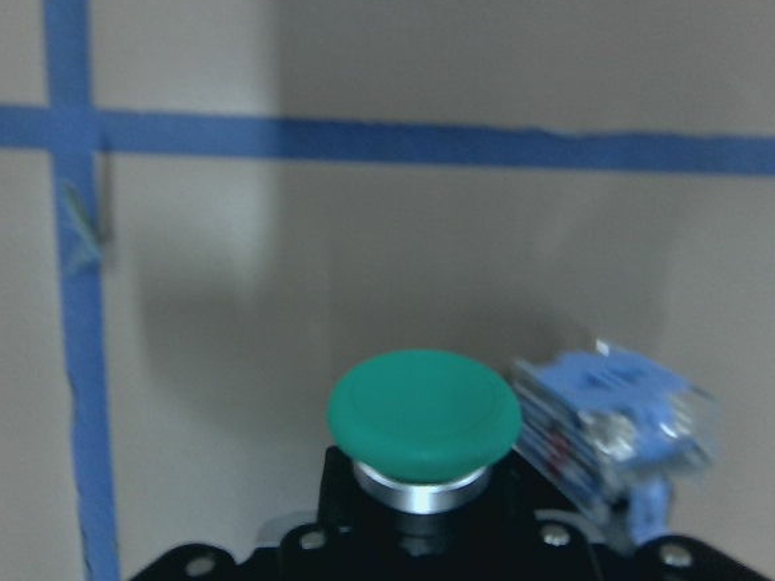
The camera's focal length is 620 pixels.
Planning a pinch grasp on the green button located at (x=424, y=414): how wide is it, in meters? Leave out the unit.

0.040

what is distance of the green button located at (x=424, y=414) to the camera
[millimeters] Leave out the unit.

126

